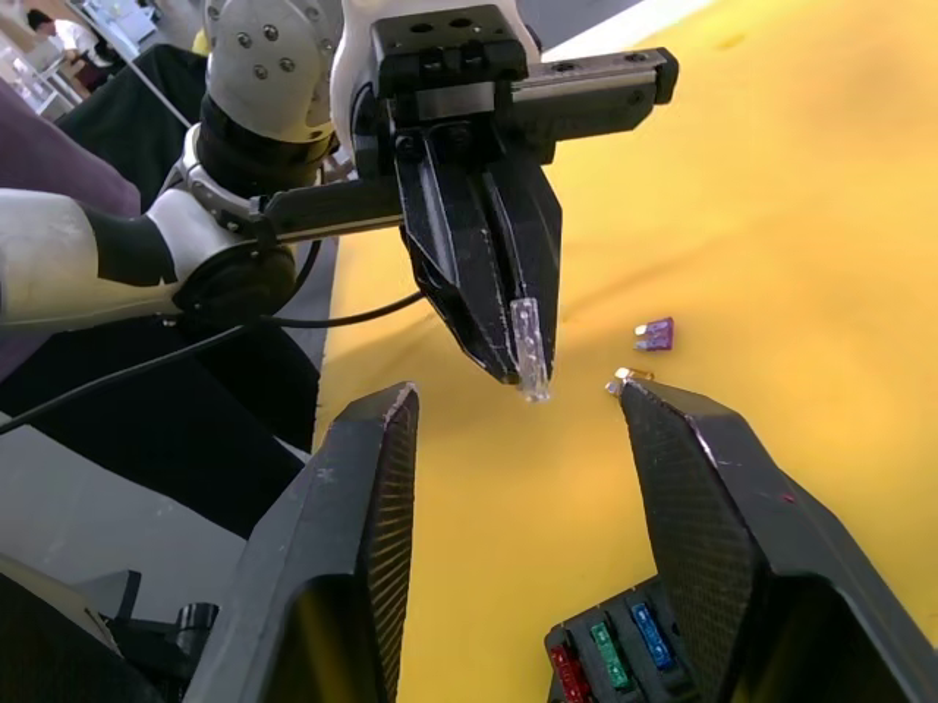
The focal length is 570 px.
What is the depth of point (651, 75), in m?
0.153
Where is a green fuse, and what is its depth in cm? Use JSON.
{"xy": [601, 633], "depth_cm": 18.4}
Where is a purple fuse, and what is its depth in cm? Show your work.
Pixel: (655, 333)
Endpoints: (636, 334), (673, 334)
Span in pixels = 673 - 636 = 37 px
Physical span: about 1.8 cm
Depth = focal length * physical span / span in pixels = 570 * 1.8 / 37 = 27.7 cm
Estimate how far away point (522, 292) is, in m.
0.116
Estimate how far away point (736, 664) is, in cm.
6.4
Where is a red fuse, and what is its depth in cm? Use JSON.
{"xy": [567, 670], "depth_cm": 18.0}
